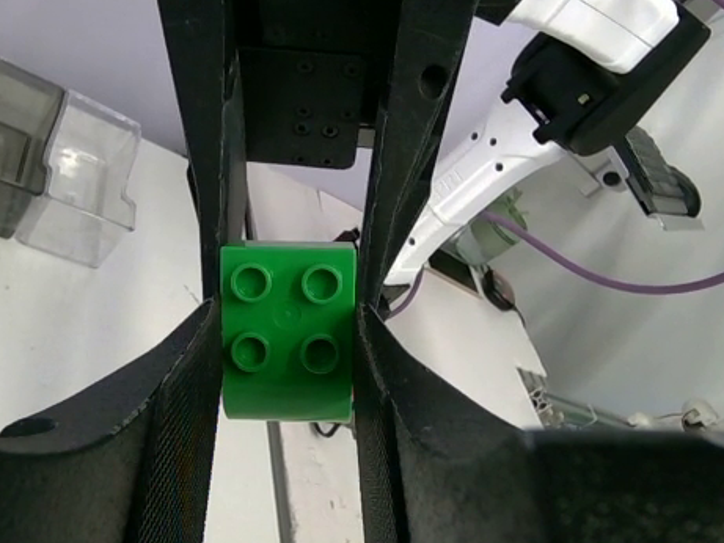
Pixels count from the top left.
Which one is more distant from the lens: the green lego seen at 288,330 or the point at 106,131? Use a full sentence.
Comparing how far the green lego seen at 288,330 and the point at 106,131 are from the camera, the farther is the point at 106,131.

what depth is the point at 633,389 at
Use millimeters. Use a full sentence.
From where the picture was taken, the point at 633,389 is about 1791 millimeters away.

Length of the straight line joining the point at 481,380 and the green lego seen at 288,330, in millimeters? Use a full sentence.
In the real scene, the point at 481,380 and the green lego seen at 288,330 are separated by 814 millimeters, point to point.

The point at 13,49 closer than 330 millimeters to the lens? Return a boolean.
false

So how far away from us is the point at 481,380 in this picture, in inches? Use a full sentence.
Measured from the camera, the point at 481,380 is 36.3 inches away.

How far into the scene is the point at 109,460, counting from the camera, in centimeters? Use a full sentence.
The camera sees the point at 109,460 at a depth of 6.4 centimeters.

